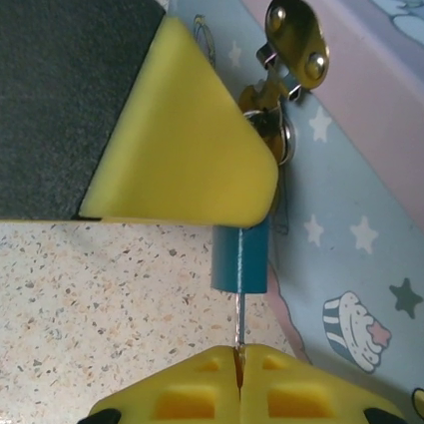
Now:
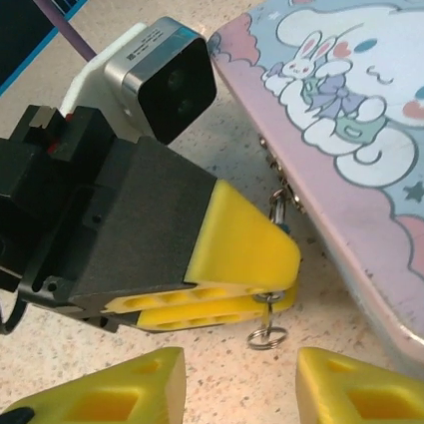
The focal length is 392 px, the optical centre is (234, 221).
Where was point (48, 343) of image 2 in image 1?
out of view
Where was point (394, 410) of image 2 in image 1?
on the gripper
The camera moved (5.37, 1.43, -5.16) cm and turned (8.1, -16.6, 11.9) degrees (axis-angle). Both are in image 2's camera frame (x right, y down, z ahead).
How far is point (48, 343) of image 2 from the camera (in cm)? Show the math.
In image 1: out of view, so can't triangulate
Estimated depth ≈ 25.6 cm
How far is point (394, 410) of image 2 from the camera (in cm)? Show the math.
In image 1: it moves with the camera, so can't triangulate
Estimated depth ≈ 7.0 cm
